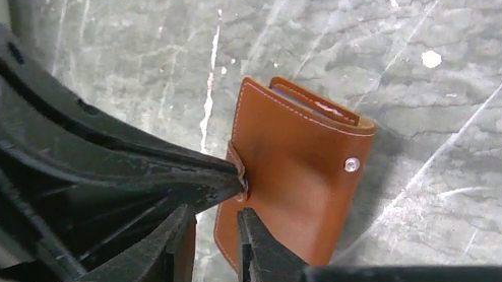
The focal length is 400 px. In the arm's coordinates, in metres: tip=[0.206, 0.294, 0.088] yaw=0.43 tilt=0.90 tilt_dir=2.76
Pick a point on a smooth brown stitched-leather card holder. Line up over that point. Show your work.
Smooth brown stitched-leather card holder: at (299, 147)
Where the gripper would land: (290, 181)
Gap right in the picture: about 0.004 m
Gap up in the picture: about 0.016 m
Picture right, in the arm's axes = (cos(yaw), sin(yaw)) = (cos(0.43), sin(0.43)) = (0.909, 0.417)
Picture up, in the arm's axes = (-sin(yaw), cos(yaw)) = (-0.417, 0.909)
Move = gap right * picture right + gap up * picture up = 0.004 * (0.909, 0.417) + 0.016 * (-0.417, 0.909) = (-0.003, 0.016) m
New position = tip + move = (0.206, 0.294) + (-0.003, 0.016) = (0.203, 0.310) m
Length of the move = sqrt((-0.003)^2 + 0.016^2) = 0.016 m
Lined up to begin with (within 0.02 m)? 0.016 < 0.02, so yes
